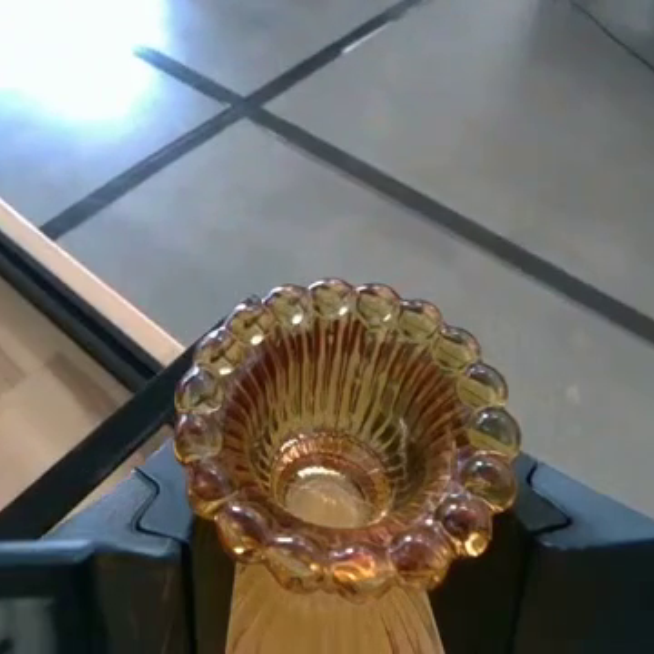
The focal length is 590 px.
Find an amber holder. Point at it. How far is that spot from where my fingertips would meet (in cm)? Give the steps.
Where the fingertips would meet: pixel (330, 423), depth ≈ 10.9 cm
Amber holder: pixel (335, 456), depth ≈ 8.7 cm
Ahead = object depth − fingertip depth = 8.7 − 10.9 = -2.2 cm
Right of the fingertips ≈ -0.1 cm
Down from the fingertips ≈ 0.1 cm
Distance = √(ahead² + right² + down²) = √((-2.2)² + (-0.1)² + 0.1²) = 2.2 cm
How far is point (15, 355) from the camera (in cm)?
35.6
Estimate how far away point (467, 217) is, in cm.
166.2
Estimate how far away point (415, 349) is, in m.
0.076
